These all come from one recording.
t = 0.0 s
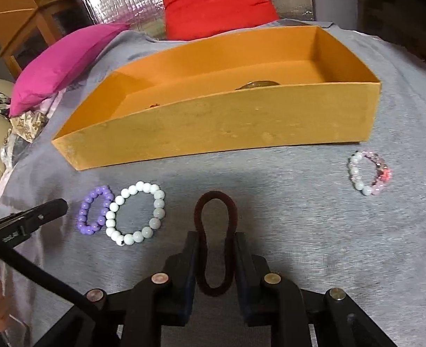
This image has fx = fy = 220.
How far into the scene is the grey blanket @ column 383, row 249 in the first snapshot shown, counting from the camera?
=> ~10.8 centimetres
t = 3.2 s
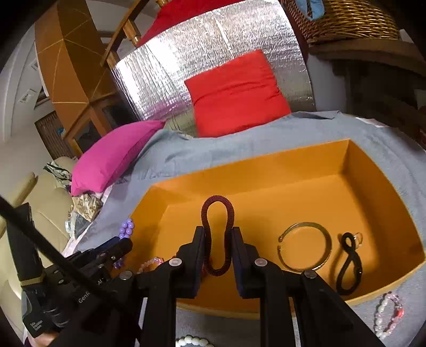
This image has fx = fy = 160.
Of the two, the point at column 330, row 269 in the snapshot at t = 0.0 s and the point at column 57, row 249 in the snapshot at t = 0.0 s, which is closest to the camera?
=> The point at column 330, row 269 in the snapshot at t = 0.0 s
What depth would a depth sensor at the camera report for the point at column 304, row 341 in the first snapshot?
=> ~4.3 centimetres
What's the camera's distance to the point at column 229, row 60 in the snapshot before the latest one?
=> ~31.0 centimetres
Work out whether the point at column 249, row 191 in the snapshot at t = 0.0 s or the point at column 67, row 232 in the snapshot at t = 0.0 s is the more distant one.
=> The point at column 67, row 232 in the snapshot at t = 0.0 s
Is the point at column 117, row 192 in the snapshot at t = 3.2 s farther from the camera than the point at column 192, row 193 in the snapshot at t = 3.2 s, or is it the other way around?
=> The point at column 117, row 192 in the snapshot at t = 3.2 s
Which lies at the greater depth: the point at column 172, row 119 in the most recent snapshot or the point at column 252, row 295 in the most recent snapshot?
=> The point at column 172, row 119 in the most recent snapshot
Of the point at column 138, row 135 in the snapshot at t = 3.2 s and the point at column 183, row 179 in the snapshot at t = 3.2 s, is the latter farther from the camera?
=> No
